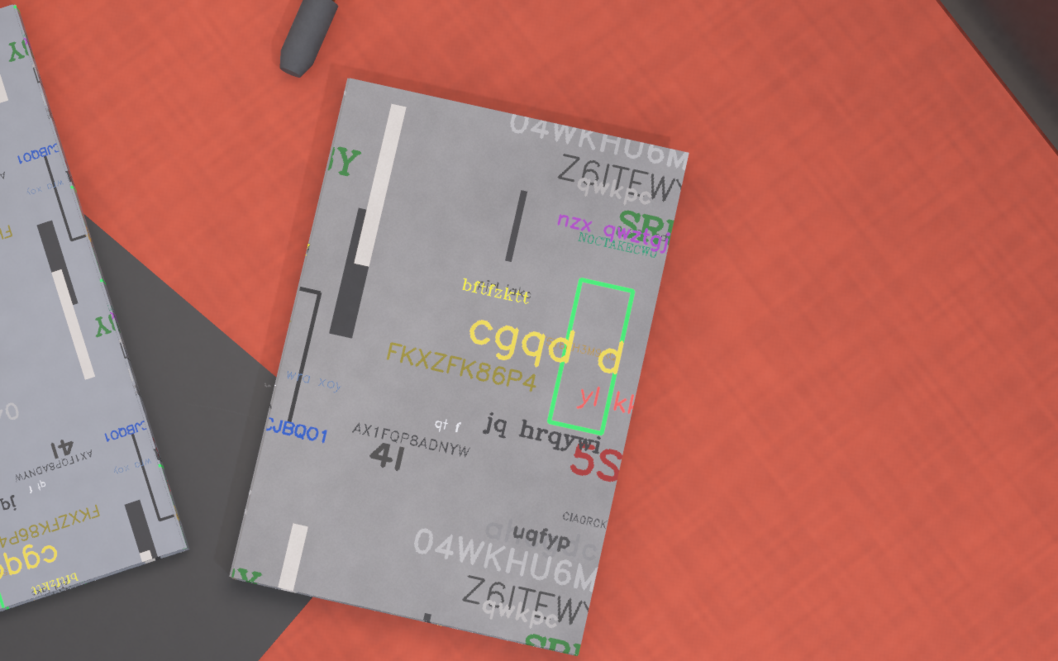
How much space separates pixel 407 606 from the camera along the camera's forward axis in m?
1.210

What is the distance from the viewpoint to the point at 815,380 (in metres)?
1.243

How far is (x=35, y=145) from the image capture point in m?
1.242

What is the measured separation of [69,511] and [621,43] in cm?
30.4

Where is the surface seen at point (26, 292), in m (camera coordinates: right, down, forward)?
(-0.208, -0.016, 1.233)

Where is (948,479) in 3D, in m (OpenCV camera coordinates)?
(0.174, 0.062, 1.238)

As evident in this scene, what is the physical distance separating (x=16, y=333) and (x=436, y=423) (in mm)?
178

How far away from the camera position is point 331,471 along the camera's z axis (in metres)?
1.218

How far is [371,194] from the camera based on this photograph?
1.234m

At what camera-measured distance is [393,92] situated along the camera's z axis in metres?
1.240

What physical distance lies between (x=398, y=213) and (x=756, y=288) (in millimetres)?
153

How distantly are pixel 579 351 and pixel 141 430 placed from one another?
18.3 cm

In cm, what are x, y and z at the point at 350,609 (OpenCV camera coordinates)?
(-7.4, 11.5, 122.8)

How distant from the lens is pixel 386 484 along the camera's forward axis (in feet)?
3.993

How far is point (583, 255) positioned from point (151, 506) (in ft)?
0.675

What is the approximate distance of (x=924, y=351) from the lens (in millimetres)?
1245

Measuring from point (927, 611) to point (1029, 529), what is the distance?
0.055 m

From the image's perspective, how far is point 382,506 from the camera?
1.216 metres
